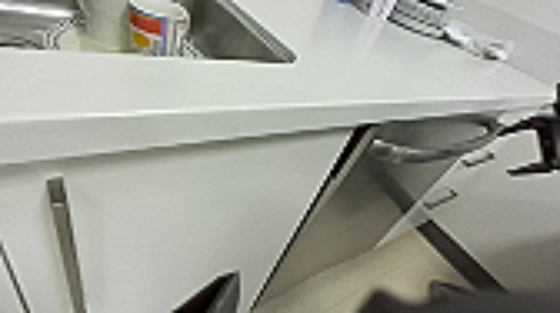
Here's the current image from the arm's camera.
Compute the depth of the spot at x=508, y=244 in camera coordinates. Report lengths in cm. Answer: around 130.0 centimetres
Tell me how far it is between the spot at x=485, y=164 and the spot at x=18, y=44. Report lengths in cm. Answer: around 157.4 centimetres
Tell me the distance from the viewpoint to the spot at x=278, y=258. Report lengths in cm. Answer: around 76.9 centimetres
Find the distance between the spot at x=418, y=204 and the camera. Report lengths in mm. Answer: around 1151 millimetres
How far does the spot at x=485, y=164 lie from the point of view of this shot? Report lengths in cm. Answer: around 131.6 centimetres
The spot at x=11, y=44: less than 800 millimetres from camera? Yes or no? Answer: yes
